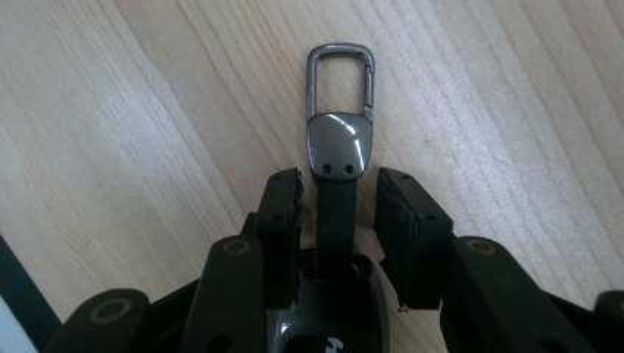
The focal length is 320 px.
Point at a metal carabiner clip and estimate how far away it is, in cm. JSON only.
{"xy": [339, 130], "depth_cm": 8.8}
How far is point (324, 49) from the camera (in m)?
0.100
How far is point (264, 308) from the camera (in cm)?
5.3
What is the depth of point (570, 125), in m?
0.102
